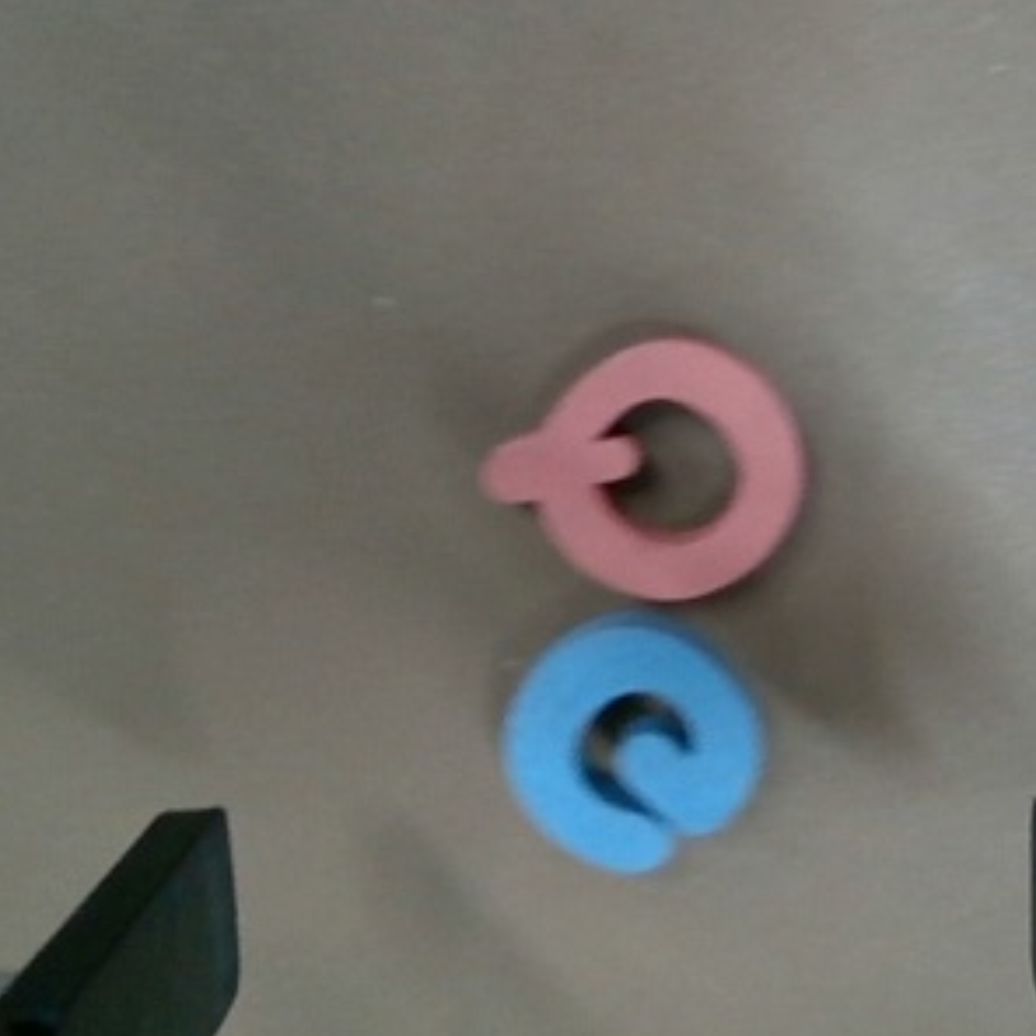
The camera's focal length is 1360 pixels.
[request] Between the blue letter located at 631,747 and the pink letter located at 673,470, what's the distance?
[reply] 3.5cm
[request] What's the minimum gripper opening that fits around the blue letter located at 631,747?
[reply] 3.2cm
